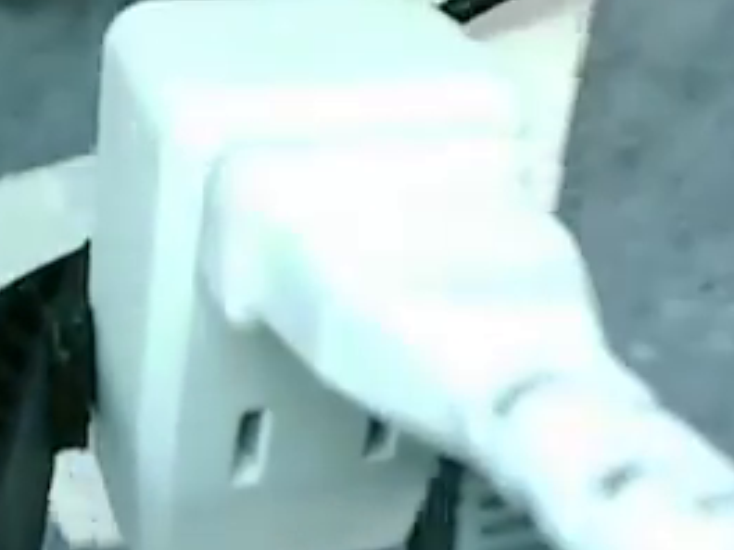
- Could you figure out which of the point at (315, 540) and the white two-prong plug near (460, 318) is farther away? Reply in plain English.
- Of the point at (315, 540) and the white two-prong plug near (460, 318), the one sitting further away is the point at (315, 540).
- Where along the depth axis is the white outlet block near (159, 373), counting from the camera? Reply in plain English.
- The picture puts the white outlet block near (159, 373) at a depth of 0.108 metres.
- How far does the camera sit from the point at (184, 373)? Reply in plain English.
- The picture puts the point at (184, 373) at a depth of 0.107 metres.
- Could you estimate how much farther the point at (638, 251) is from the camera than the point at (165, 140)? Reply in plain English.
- With the point at (165, 140) set to zero depth, the point at (638, 251) sits at 0.076 metres.
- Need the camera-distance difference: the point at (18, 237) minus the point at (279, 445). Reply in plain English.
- The distance from the camera to the point at (18, 237) exceeds that to the point at (279, 445) by 0.043 metres.
